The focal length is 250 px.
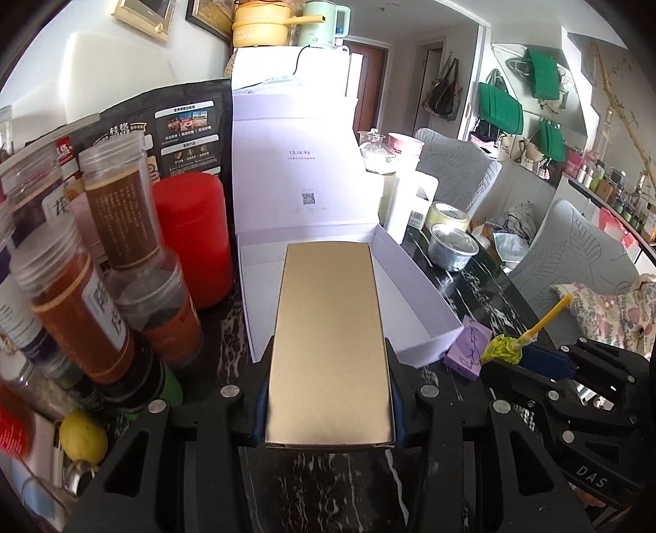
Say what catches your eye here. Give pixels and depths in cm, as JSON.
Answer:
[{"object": "red canister", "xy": [191, 234], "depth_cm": 22.3}, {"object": "long gold box", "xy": [330, 336], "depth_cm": 9.6}, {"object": "open white box", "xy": [414, 283], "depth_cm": 32.4}, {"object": "black bag", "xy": [176, 127], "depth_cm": 24.4}]

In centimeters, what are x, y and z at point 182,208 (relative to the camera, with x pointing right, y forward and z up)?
(-13.9, 20.7, 6.7)

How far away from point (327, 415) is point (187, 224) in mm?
219

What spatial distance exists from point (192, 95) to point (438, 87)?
227.7 centimetres

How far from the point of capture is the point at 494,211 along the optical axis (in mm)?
1931

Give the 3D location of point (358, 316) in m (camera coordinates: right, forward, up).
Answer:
(0.013, 0.102, -0.016)

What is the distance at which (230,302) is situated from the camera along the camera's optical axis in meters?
0.31

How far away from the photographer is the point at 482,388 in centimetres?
24.6

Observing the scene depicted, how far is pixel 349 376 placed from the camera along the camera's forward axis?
8.5 cm

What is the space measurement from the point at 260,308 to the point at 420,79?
10.768ft

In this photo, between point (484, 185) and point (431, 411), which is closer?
point (431, 411)

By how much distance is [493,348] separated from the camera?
0.394 ft

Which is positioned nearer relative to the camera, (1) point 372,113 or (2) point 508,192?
(2) point 508,192

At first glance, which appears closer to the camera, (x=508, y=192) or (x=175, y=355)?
(x=175, y=355)

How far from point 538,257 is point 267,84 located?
0.79 metres

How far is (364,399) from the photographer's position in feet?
0.26

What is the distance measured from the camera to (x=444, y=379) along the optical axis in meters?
0.26

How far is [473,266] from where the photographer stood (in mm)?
443
